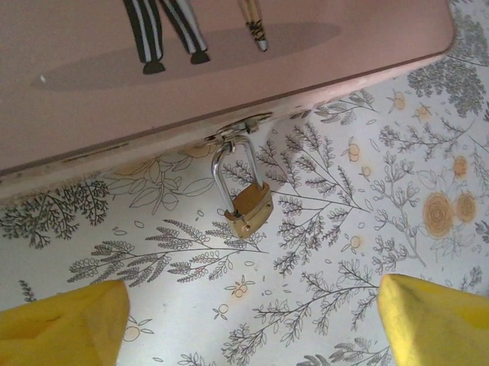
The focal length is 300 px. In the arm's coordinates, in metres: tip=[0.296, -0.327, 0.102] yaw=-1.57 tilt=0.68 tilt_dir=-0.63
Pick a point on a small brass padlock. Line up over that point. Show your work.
Small brass padlock: pixel (250, 213)
Spot straight below the gripper: (187, 255)
Gap right in the picture ≈ 0.029 m
Gap up in the picture ≈ 0.024 m
Picture right, in the arm's axes = (cos(yaw), sin(yaw)) = (cos(-1.57), sin(-1.57)) = (0.001, -1.000)
Picture up, in the arm's axes = (-sin(yaw), cos(yaw)) = (1.000, 0.001)
Move = gap right * picture right + gap up * picture up = 0.029 * (0.001, -1.000) + 0.024 * (1.000, 0.001) = (0.024, -0.029) m
Target = tip + move = (0.296, -0.327) + (0.024, -0.029) = (0.320, -0.356) m
Length of the move = sqrt(0.024^2 + (-0.029)^2) = 0.038 m
Lined up to begin with (within 0.02 m)? 0.038 >= 0.02, so no
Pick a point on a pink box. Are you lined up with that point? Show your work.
Pink box: pixel (230, 68)
Spot straight below the gripper: (187, 255)
Gap right in the picture ≈ -0.008 m, after correcting for the viewing angle (in raw pixels, the point is right of the landing spot)
Gap up in the picture ≈ 0.072 m
Picture right, in the arm's axes = (cos(yaw), sin(yaw)) = (cos(-1.57), sin(-1.57)) = (0.001, -1.000)
Picture up, in the arm's axes = (-sin(yaw), cos(yaw)) = (1.000, 0.001)
Move = gap right * picture right + gap up * picture up = -0.008 * (0.001, -1.000) + 0.072 * (1.000, 0.001) = (0.072, 0.008) m
Target = tip + move = (0.296, -0.327) + (0.072, 0.008) = (0.368, -0.319) m
Length of the move = sqrt(0.072^2 + 0.008^2) = 0.072 m
Lined up (within 0.02 m)? 0.072 >= 0.02, so no
